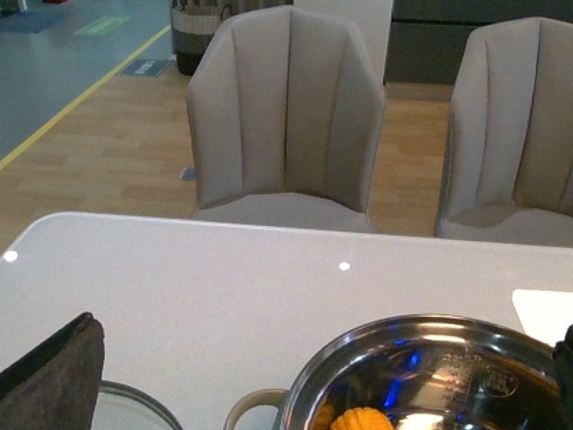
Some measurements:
Question: Going by the picture from the wrist, should the gripper shift up or shift down to point at the pot seen at (466, 392)?
Answer: down

Question: does the gripper need to shift left to line up with the pot seen at (466, 392)
Answer: no

Question: what's the forward distance to the pot seen at (466, 392) from the fingertips along the gripper's pointing direction
Round it.
Answer: about 9 inches

